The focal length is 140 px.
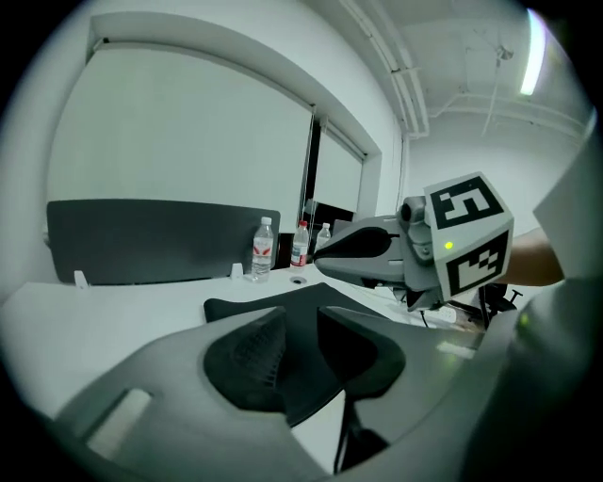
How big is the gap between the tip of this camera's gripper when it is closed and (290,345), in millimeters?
199

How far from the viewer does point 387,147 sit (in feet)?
4.381

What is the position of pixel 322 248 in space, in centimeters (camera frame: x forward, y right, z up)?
(17.7, 2.6, -1.2)

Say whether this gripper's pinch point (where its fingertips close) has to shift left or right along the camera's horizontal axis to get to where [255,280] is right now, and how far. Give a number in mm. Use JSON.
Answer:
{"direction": "left", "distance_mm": 170}

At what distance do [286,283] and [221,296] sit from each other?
222 mm

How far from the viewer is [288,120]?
65.4 cm

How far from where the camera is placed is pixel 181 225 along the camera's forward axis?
33.2 centimetres

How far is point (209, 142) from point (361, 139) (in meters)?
1.192

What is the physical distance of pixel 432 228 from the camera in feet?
0.283

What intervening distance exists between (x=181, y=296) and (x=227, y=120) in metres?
0.691

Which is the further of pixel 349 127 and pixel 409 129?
pixel 409 129

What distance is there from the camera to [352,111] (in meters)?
0.773

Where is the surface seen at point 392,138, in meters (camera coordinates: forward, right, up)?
(1.436, 1.169, 1.292)

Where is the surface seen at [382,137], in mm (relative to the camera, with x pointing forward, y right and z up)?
(1177, 826, 1042)

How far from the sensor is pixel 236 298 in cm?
35.8

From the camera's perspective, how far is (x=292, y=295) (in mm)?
419

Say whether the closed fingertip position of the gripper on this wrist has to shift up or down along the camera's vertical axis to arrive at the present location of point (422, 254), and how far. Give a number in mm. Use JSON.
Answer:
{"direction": "up", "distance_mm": 40}

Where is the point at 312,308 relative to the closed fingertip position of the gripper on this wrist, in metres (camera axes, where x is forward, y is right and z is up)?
(0.256, 0.020, -0.140)

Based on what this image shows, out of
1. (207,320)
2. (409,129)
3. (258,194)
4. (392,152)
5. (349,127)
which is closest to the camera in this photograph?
(207,320)

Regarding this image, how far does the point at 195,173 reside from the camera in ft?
1.491

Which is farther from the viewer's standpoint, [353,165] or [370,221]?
[353,165]

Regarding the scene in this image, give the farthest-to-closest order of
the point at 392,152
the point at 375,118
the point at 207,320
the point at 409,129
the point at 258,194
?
1. the point at 409,129
2. the point at 392,152
3. the point at 375,118
4. the point at 258,194
5. the point at 207,320

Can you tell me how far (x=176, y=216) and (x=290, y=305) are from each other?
0.403 m

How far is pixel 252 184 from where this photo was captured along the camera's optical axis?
62.5cm

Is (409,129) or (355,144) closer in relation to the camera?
(355,144)

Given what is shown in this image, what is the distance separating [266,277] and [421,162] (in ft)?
9.202

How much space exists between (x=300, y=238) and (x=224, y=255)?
0.968 feet
